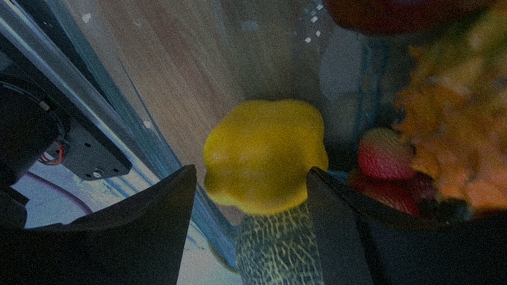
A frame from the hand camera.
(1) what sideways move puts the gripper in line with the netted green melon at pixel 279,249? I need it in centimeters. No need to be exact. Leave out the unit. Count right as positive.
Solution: +2
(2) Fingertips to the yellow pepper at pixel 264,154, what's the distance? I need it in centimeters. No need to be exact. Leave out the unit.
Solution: 2
